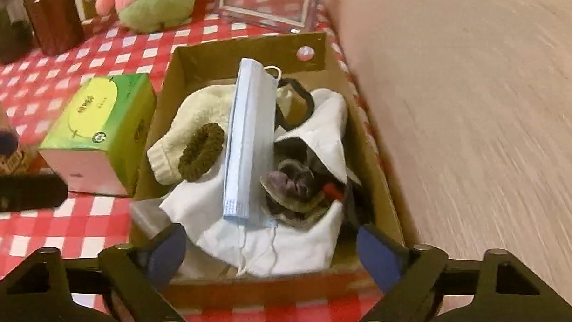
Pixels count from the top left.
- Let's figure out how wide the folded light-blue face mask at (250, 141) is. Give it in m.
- 0.045 m
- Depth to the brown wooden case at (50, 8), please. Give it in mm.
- 575 mm
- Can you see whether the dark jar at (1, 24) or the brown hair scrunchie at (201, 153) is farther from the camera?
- the dark jar
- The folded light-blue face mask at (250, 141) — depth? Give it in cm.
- 31.1 cm
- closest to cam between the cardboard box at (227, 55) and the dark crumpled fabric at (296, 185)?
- the dark crumpled fabric
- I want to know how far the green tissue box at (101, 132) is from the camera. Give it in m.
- 0.327 m
